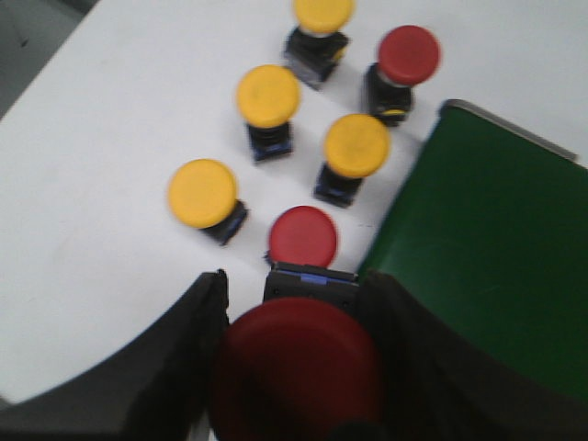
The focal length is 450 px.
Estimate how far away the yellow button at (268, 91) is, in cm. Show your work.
Physical size ~ 3.7 cm
Edge pixels: (268, 65), (268, 127)
Size in pixels = 127 - 65 = 62 px
Distance from the camera = focal length * physical size / size in pixels = 450 * 3.7 / 62 = 26.9 cm
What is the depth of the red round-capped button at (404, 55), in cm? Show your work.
Physical size ~ 3.6 cm
Edge pixels: (378, 55), (439, 55)
Size in pixels = 439 - 378 = 61 px
Distance from the camera = focal length * physical size / size in pixels = 450 * 3.6 / 61 = 26.6 cm
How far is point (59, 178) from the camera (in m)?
0.317
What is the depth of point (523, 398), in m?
0.066
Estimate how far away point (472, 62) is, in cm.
35.0
